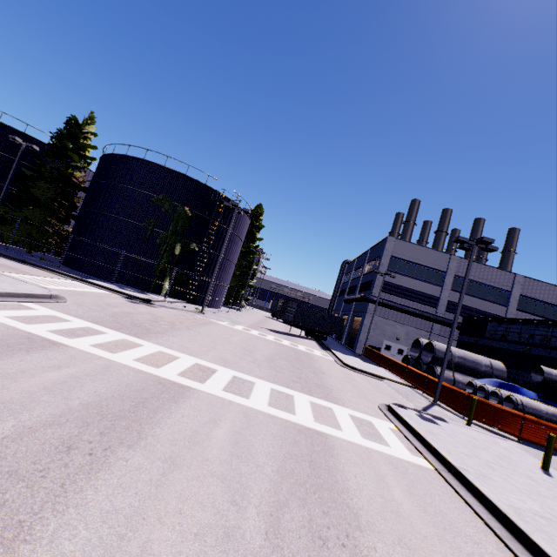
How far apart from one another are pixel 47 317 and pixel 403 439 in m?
12.6

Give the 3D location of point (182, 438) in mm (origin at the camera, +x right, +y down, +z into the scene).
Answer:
(-1759, 2921, 5094)

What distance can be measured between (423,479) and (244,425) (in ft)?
14.3

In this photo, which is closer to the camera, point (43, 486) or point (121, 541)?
point (121, 541)

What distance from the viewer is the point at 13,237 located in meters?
24.7

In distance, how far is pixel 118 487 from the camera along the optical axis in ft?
11.7

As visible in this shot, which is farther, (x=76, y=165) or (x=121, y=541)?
(x=76, y=165)

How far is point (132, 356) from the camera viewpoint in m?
8.54

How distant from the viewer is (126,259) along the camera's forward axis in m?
26.3

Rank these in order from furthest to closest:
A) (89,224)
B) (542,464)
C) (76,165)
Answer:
(76,165), (89,224), (542,464)

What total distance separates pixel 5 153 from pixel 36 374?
3756 cm

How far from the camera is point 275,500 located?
4238mm

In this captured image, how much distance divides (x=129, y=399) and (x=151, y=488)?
2.63 meters

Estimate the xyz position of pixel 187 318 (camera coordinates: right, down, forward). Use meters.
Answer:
(-6.35, 2.83, 19.45)

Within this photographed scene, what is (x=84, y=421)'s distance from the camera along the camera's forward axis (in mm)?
4680

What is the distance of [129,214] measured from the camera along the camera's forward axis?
87.4 feet

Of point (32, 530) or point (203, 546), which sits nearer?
point (32, 530)

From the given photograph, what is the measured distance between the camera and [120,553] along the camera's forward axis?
2797mm

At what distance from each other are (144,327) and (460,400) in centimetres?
1699

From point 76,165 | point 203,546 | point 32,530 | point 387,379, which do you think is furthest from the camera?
point 76,165

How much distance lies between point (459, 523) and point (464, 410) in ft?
39.3

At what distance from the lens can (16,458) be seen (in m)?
3.53

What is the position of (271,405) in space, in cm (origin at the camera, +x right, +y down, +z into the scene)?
(-22, 370, 814)
